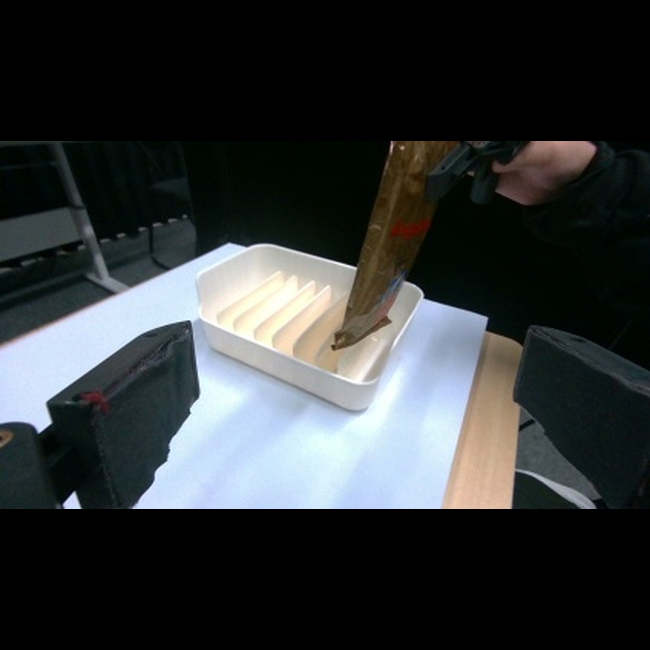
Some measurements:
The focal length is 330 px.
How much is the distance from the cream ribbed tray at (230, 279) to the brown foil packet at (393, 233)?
Around 25 cm

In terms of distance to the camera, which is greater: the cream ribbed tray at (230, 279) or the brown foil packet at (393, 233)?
The cream ribbed tray

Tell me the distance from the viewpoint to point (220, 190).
Around 139 cm

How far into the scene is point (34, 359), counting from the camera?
Around 37 cm

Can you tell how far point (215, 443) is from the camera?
Around 30 cm

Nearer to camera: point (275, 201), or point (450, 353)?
Point (450, 353)

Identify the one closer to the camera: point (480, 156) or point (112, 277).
Point (480, 156)

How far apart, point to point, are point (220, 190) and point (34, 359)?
Around 119 cm

